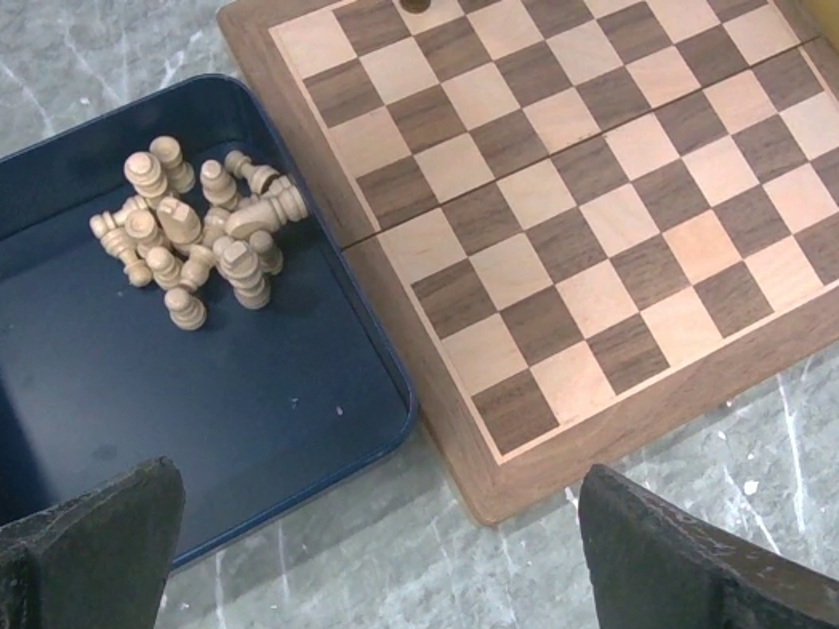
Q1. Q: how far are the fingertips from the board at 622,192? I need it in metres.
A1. My estimate: 0.249 m.

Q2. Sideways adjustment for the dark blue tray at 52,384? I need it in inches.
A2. Looks like 6.4 in to the left.

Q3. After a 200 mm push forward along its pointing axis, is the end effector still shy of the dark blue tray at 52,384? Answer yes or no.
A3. no

